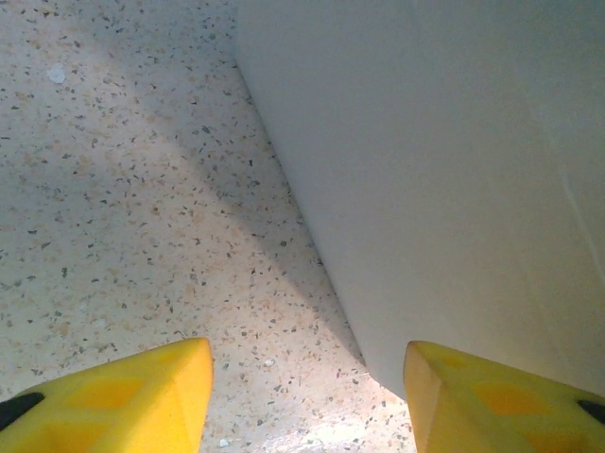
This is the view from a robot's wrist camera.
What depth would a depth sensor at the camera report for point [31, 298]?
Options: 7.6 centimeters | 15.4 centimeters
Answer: 15.4 centimeters
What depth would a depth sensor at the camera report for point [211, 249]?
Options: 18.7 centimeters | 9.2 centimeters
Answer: 18.7 centimeters
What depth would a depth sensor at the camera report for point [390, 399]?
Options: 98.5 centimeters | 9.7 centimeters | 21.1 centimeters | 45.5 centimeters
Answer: 21.1 centimeters
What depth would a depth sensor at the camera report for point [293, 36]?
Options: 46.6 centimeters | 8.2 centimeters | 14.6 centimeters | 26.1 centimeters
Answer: 14.6 centimeters
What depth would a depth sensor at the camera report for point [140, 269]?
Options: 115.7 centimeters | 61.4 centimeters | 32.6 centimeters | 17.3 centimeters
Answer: 17.3 centimeters
